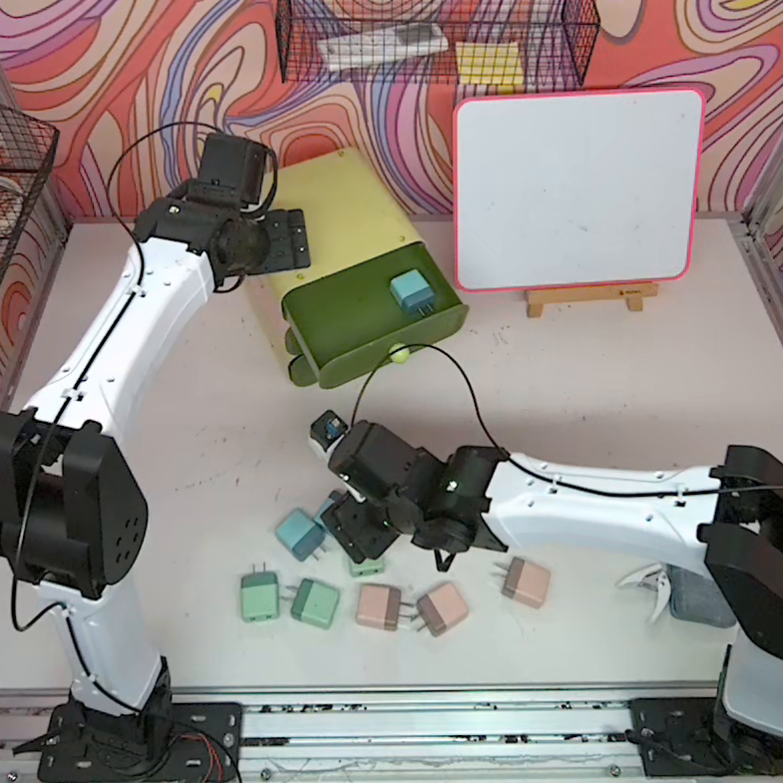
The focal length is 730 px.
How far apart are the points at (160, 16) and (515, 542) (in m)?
0.81
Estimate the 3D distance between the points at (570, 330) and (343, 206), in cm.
40.0
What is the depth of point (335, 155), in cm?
98.5
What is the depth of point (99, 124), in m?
1.12
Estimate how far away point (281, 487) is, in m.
0.93
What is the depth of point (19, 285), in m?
1.15
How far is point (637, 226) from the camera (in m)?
1.05
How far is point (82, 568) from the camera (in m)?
0.49
